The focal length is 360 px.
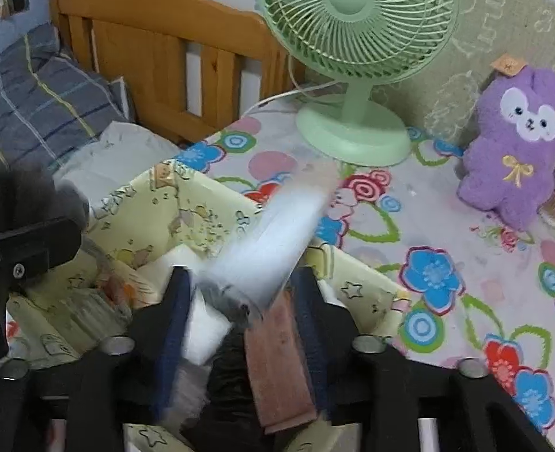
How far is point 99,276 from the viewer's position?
226mm

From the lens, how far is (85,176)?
0.480m

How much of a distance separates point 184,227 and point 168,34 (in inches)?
23.93

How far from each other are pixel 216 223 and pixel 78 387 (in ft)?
0.630

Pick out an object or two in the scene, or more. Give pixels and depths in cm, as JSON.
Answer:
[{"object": "brown strip", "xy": [278, 364], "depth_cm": 19.4}, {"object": "white-and-beige rolled cloth", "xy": [272, 237], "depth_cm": 11.9}, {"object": "yellow cartoon-print fabric box", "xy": [152, 197], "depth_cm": 24.8}]

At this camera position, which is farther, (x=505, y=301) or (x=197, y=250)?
(x=505, y=301)

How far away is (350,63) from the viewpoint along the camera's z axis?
336 mm

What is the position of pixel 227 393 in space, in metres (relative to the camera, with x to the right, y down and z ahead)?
(-0.028, 0.103, 0.199)

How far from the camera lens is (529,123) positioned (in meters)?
0.350

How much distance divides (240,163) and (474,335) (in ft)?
1.050

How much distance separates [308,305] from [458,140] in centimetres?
52.9

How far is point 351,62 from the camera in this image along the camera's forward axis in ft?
1.092

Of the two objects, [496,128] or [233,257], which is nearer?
[233,257]

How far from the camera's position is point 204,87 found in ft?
2.360

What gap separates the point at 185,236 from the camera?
11.36 inches

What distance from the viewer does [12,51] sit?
77.6cm

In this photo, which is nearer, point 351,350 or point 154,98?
point 351,350

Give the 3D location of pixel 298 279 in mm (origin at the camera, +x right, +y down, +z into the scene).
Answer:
(7, 17, 112)
